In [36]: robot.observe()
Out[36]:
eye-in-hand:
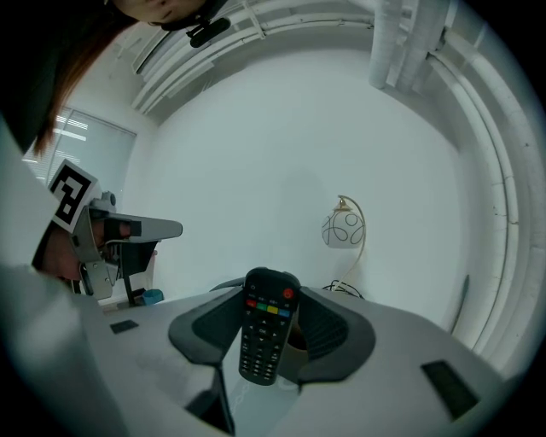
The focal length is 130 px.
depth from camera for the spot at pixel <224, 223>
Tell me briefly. Maybe 74.7 centimeters.
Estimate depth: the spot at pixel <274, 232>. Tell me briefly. Its depth is about 63.8 centimeters.
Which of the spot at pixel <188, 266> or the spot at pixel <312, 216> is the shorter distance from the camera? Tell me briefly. The spot at pixel <312, 216> is nearer.
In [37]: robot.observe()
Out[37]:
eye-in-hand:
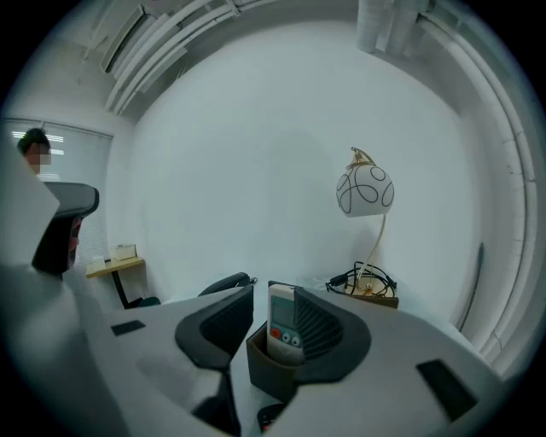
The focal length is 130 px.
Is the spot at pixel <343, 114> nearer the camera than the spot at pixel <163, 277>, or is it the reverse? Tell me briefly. It looks like the spot at pixel <343, 114> is nearer.
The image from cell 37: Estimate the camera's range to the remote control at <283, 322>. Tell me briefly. Maybe 12.8 centimeters.
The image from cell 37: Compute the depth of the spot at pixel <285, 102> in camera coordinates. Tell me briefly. 46.7 centimeters.
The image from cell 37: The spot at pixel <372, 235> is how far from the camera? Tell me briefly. Roughly 41.0 centimeters.
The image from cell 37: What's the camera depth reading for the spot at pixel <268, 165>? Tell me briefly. The depth is 51.1 centimeters.
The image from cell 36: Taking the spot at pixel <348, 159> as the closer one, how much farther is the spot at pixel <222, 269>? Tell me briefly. 20.5 centimeters.
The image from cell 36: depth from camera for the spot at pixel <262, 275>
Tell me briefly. I'd say 9.6 centimeters.
